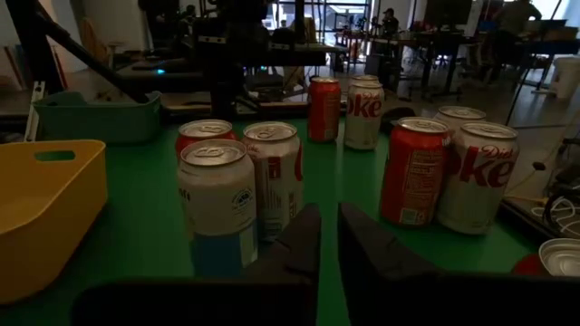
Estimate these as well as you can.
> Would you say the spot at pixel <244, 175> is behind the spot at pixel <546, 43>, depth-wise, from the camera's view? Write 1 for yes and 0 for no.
0
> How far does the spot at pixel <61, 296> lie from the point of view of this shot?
27.0cm
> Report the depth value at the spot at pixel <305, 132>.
66.3cm
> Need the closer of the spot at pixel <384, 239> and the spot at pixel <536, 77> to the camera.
the spot at pixel <384, 239>
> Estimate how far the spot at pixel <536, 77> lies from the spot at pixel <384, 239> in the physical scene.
551.2cm
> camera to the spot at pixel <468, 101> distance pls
366.2cm
